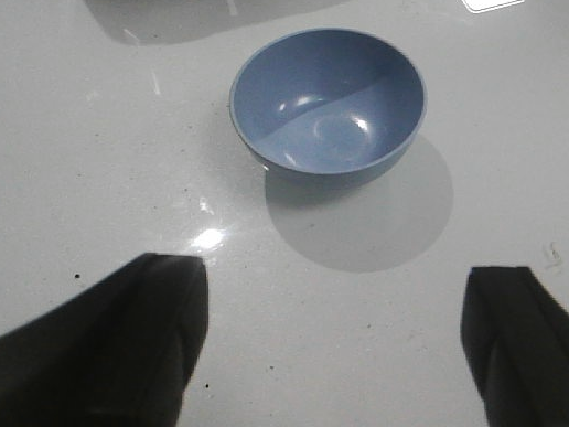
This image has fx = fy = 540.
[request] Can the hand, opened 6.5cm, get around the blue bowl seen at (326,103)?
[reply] Nope.
